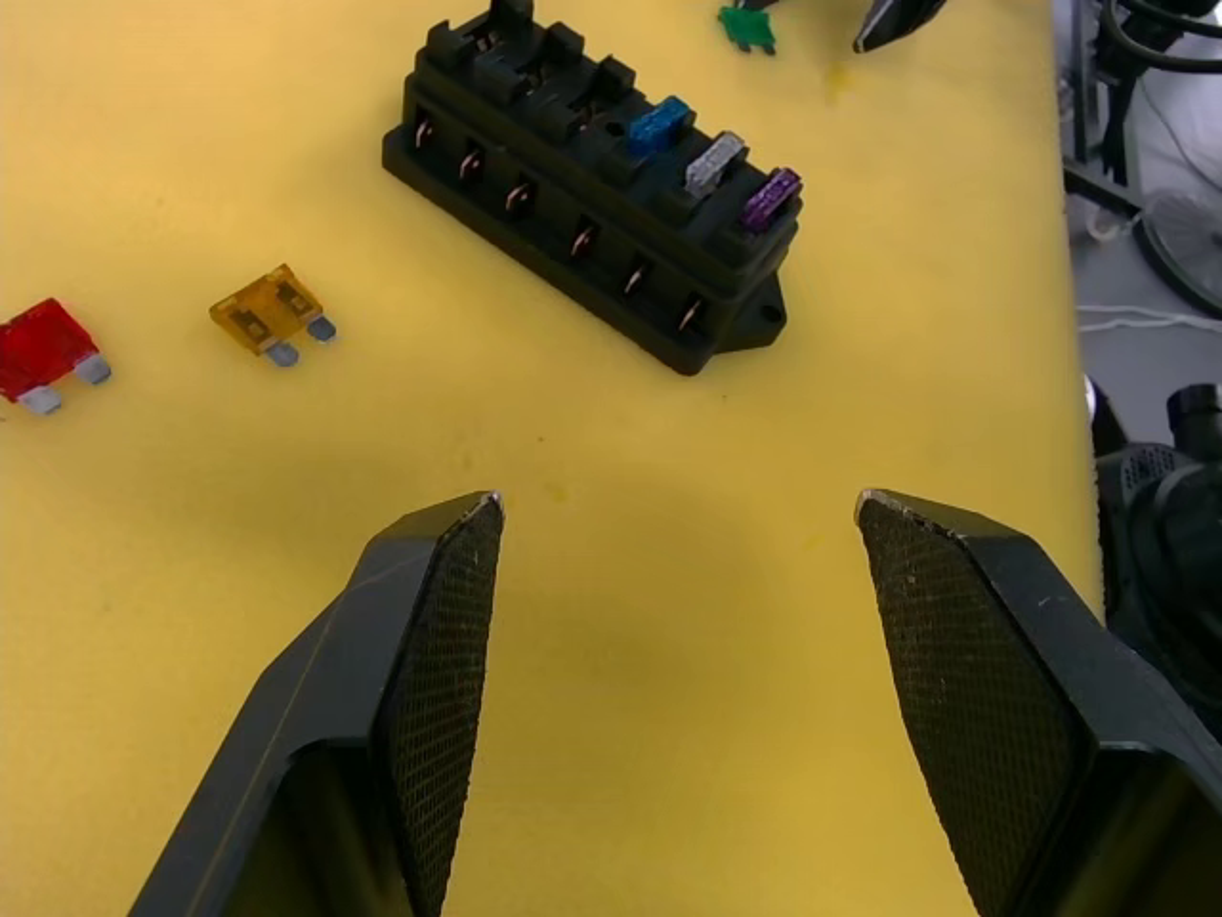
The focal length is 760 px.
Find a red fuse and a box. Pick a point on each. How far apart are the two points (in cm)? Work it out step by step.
Red fuse: pixel (46, 352), depth ≈ 13.9 cm
Box: pixel (585, 193), depth ≈ 16.6 cm
Gap across the image ≈ 10.7 cm
Depth gap = 16.6 - 13.9 = 2.7 cm
Total distance = √(gap across the image² + depth gap²) = √(10.7² + 2.7²) = 11.0 cm
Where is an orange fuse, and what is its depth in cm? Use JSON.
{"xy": [270, 312], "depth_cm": 15.6}
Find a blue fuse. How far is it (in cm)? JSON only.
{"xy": [653, 128], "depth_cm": 16.3}
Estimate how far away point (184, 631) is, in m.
0.128
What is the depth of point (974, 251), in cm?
23.3
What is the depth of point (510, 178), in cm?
17.2
